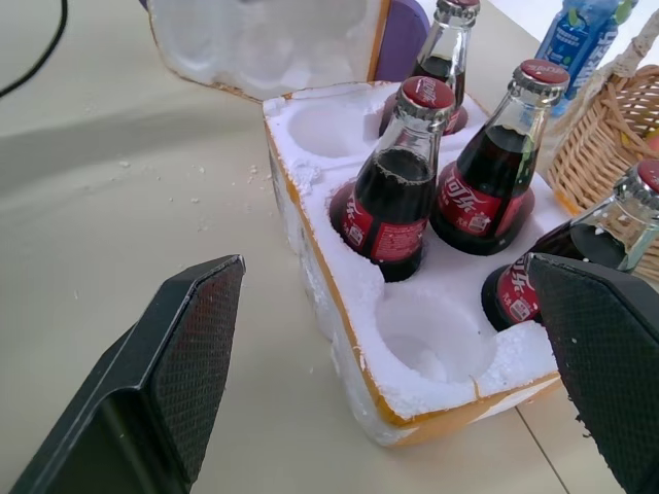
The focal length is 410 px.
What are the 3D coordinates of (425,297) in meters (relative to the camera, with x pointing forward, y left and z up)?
(0.251, -0.063, -0.031)

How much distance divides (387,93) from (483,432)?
0.264 meters

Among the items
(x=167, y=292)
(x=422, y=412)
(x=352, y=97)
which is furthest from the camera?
(x=352, y=97)

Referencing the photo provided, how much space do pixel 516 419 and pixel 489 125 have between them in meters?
0.202

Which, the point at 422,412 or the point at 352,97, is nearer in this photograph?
the point at 422,412

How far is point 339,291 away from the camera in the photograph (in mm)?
222

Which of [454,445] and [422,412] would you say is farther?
[454,445]

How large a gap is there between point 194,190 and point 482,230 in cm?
26.5

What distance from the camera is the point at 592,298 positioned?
0.077m

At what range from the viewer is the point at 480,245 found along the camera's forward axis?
262 millimetres

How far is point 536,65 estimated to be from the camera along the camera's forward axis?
0.685 ft

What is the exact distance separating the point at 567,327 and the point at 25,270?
1.223ft

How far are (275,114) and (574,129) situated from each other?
302mm

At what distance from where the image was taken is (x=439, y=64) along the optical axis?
0.280m

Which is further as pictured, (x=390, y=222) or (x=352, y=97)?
(x=352, y=97)

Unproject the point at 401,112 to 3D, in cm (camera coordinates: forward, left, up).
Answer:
(19.3, -3.6, 6.5)

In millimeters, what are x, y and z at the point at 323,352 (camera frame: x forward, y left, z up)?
(296, 1, -77)

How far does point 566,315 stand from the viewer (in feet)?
0.282

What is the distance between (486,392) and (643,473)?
0.133 metres

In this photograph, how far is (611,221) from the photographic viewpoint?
0.179m

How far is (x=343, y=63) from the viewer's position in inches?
16.15

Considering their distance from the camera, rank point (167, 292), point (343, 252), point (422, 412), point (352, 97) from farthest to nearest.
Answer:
1. point (352, 97)
2. point (343, 252)
3. point (422, 412)
4. point (167, 292)

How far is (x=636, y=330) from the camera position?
6.5 cm
